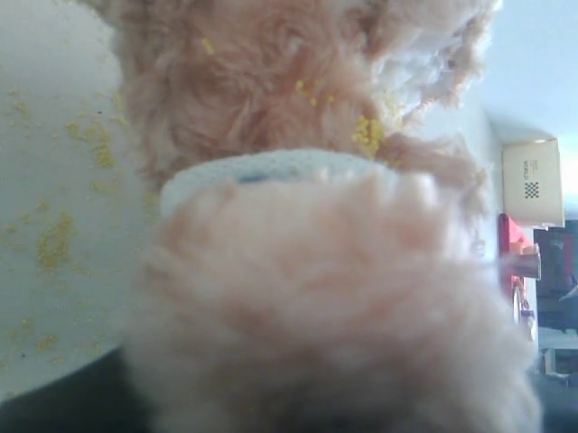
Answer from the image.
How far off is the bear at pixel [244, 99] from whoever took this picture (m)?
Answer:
0.095
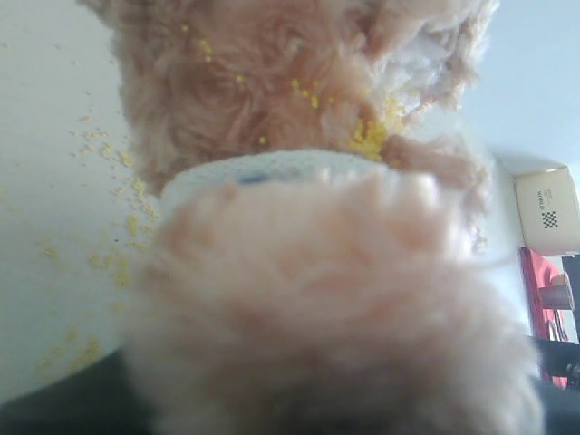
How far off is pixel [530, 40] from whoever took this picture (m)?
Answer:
0.705
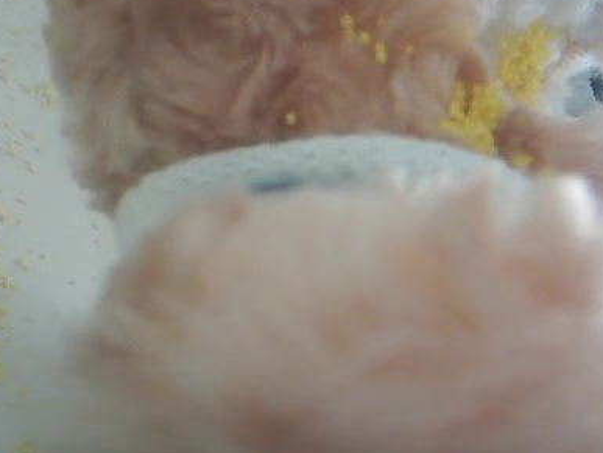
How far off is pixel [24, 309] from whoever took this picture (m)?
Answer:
0.260
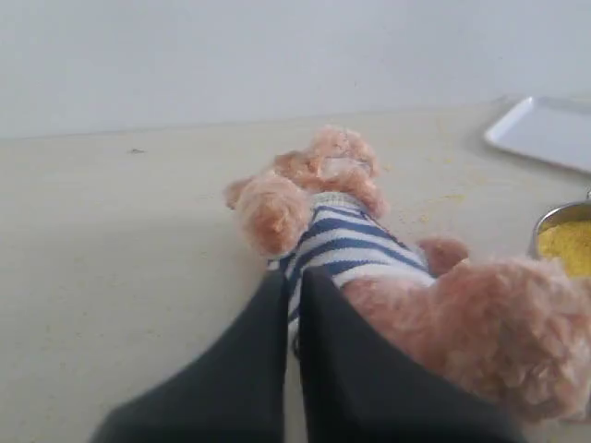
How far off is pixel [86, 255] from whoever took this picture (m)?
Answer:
0.432
